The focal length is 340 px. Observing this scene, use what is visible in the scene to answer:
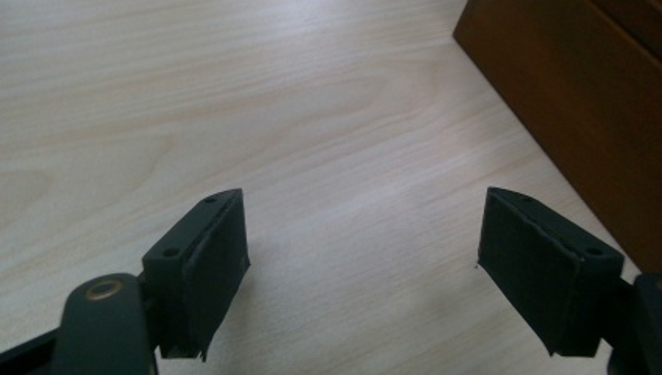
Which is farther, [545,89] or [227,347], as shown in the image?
[545,89]

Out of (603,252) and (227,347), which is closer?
(603,252)

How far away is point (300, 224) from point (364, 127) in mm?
52

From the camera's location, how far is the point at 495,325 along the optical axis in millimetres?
115

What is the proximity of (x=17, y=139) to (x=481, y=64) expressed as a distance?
201 millimetres

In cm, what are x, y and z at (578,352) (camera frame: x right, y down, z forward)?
(5.0, 3.3, 6.7)

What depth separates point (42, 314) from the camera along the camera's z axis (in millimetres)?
103

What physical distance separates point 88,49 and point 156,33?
3.0 cm

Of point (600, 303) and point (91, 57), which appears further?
point (91, 57)

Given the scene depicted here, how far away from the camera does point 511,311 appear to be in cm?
11.8

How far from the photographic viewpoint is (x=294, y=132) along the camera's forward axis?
0.463ft

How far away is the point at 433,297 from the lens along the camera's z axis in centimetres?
11.7

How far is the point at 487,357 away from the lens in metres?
0.111

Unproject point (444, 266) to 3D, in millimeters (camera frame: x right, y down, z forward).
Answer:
(41, 28, 123)

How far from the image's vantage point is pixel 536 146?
0.152m

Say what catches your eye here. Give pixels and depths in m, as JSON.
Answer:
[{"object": "box", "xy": [578, 100], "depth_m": 0.131}]

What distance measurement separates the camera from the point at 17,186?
0.391ft

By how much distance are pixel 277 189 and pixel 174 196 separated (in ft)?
0.123
